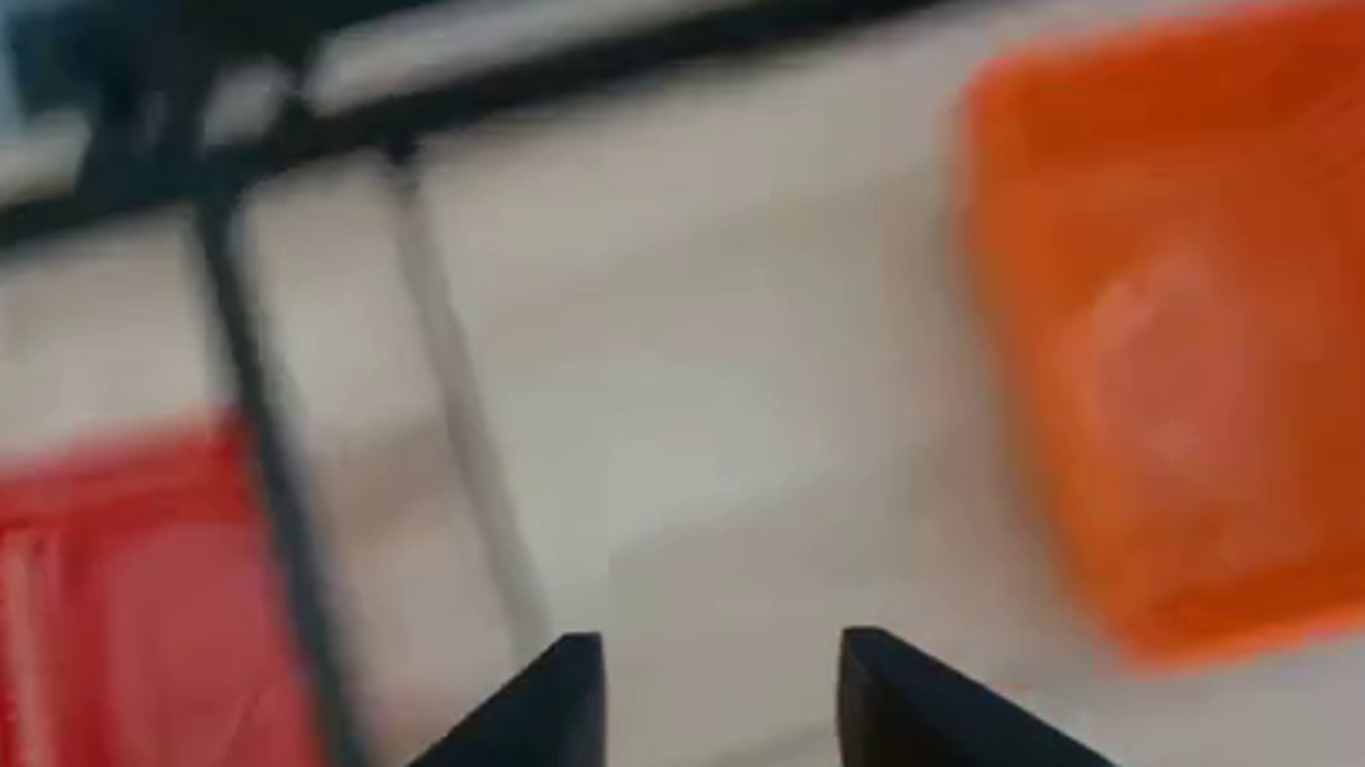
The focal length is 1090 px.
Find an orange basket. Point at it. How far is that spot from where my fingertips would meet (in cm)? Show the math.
Where the fingertips would meet: pixel (720, 682), depth: about 11.0 cm
Orange basket: pixel (1238, 250), depth: about 31.8 cm
Forward = object depth - fingertip depth = 31.8 - 11.0 = 20.8 cm
Right of the fingertips: about 17.2 cm
Down from the fingertips: about -9.0 cm
Straight-line distance = sqrt(forward^2 + right^2 + down^2) = sqrt(20.8^2 + 17.2^2 + (-9.0)^2) = 28.5 cm
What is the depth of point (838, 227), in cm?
34.4
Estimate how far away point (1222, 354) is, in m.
0.318
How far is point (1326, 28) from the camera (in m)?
0.287
